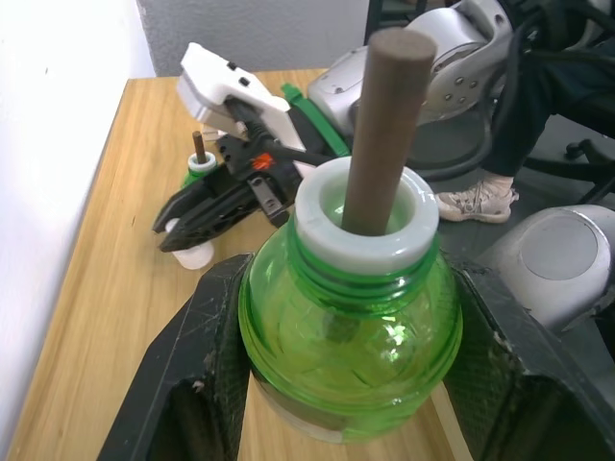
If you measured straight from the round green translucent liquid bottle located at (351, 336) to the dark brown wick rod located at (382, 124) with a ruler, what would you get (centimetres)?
3.5

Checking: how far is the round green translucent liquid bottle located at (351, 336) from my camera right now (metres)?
0.064

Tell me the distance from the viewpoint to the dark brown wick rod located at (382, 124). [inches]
2.0

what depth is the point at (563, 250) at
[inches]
11.7

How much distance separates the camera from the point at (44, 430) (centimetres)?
20.4

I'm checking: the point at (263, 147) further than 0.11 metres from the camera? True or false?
true

